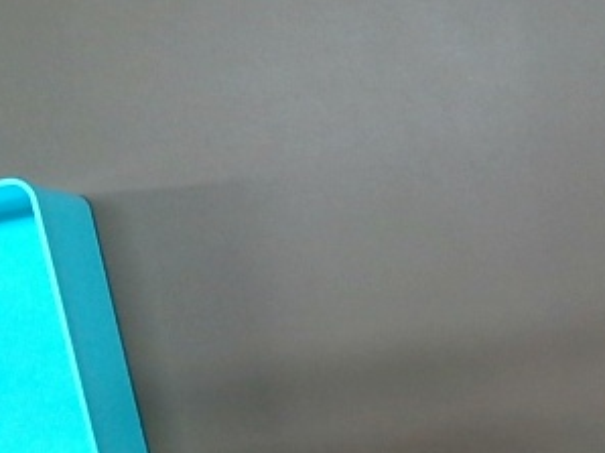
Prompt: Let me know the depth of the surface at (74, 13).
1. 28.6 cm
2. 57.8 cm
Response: 2. 57.8 cm

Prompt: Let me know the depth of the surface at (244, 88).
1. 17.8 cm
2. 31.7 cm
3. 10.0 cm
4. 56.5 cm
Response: 4. 56.5 cm

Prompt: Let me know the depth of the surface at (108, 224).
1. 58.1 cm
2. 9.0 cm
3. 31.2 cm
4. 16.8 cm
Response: 1. 58.1 cm

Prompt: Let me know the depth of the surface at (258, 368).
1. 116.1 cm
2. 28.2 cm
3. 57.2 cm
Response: 3. 57.2 cm

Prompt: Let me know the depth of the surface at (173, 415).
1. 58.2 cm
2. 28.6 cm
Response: 1. 58.2 cm

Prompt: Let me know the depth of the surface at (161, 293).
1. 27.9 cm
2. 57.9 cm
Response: 2. 57.9 cm

